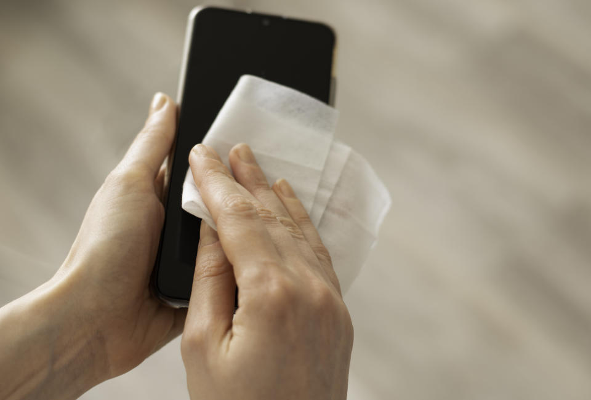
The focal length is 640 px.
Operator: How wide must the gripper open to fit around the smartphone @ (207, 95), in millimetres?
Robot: ~80 mm.
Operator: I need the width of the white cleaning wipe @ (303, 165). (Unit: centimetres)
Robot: ~9.7 cm.
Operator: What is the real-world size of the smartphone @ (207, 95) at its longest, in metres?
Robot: ~0.160 m.
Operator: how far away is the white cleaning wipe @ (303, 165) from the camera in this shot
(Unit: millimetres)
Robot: ~303 mm.
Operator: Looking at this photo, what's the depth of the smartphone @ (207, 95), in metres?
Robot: ~0.333 m.
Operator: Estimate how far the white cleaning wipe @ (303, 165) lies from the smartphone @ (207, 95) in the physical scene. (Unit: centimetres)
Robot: ~6.9 cm.
